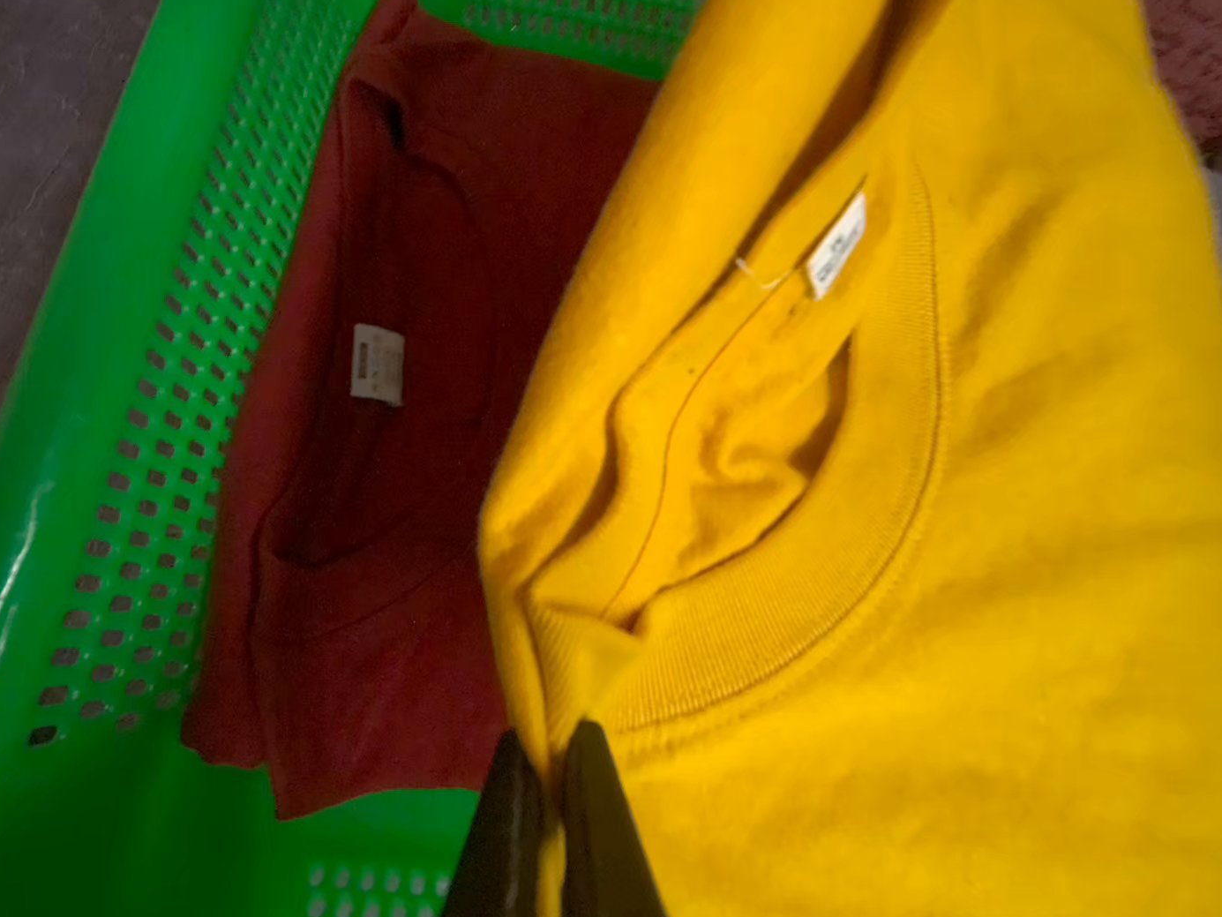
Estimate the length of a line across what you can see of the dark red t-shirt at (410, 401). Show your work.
Actual size ~ 28.0 cm
Edges: (314, 810), (494, 45)
Apparent size = sqrt((494 - 314)**2 + (810 - 45)**2) = 786 px
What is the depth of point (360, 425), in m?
0.200
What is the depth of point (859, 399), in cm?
12.7
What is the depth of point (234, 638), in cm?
16.5
